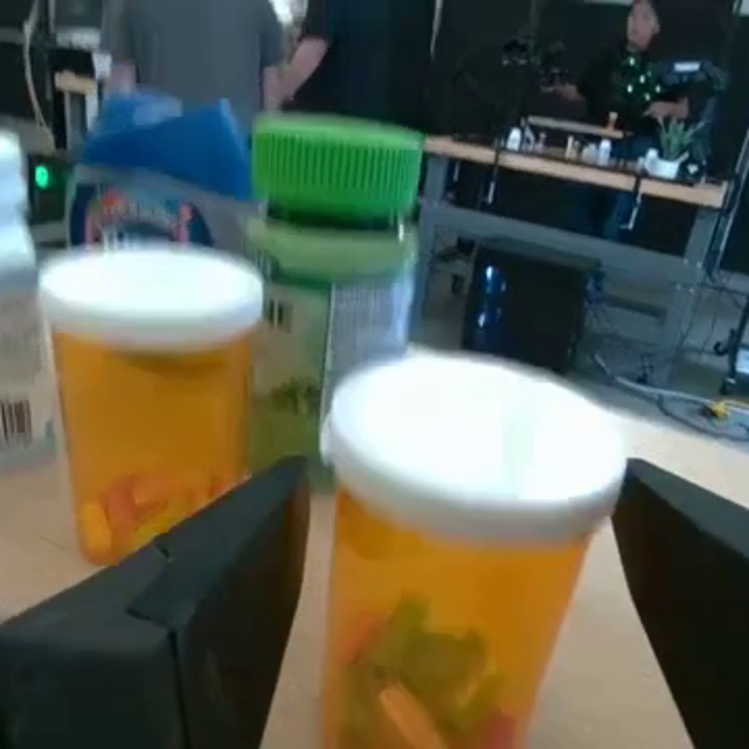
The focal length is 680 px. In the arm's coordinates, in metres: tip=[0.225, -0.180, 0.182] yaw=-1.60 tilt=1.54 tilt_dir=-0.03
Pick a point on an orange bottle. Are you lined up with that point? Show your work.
Orange bottle: pixel (462, 546)
Spot straight below the gripper: (462, 486)
Error right in the image ≈ -0.002 m
Error up in the image ≈ -0.022 m
Image right, in the arm's axes = (cos(yaw), sin(yaw)) = (cos(-1.60), sin(-1.60)) = (-0.029, -1.000)
Image up, in the arm's axes = (-sin(yaw), cos(yaw)) = (1.000, -0.029)
Move = error right × image right + error up × image up = -0.002 × (-0.029, -1.000) + (-0.022) × (1.000, -0.029) = (-0.022, 0.003) m
Target = tip + move = (0.225, -0.180) + (-0.022, 0.003) = (0.203, -0.177) m
Distance to move = √((-0.022)² + 0.003²) = 0.022 m
Lined up (within 0.02 m)? 0.022 ≥ 0.02, so no
